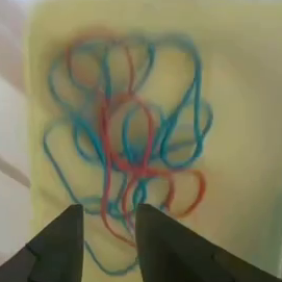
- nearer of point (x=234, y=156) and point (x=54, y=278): Point (x=54, y=278).
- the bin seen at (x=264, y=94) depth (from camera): 24.4 cm.
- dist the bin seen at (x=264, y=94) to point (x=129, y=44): 9.9 cm.
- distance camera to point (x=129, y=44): 20.6 cm.
